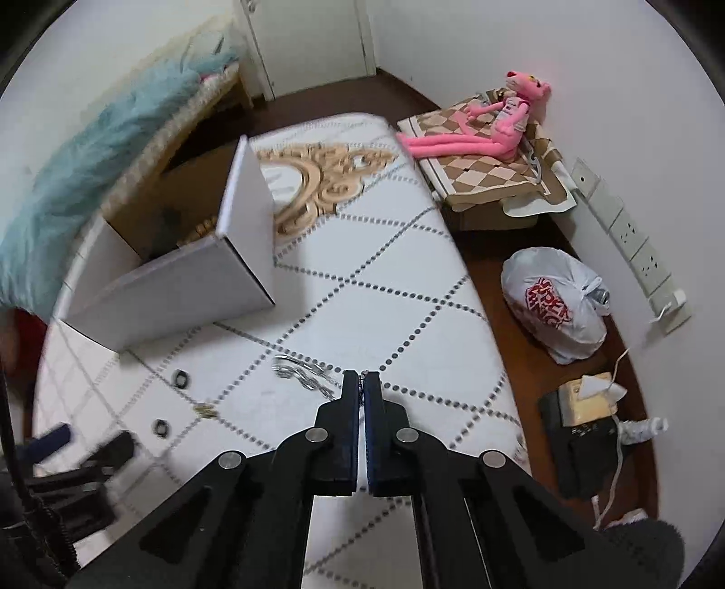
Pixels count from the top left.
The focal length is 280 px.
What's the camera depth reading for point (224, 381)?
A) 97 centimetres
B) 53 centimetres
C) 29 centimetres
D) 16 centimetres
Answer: D)
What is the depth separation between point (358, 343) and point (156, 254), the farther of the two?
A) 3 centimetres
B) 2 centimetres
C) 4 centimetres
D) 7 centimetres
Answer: C)
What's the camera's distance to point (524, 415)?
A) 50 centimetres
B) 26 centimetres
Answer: A)
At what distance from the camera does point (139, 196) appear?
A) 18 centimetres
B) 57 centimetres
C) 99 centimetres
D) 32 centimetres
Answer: A)
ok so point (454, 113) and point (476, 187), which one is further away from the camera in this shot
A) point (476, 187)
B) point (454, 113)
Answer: B)
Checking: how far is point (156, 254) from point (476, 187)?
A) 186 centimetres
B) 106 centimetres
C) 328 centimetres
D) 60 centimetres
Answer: D)
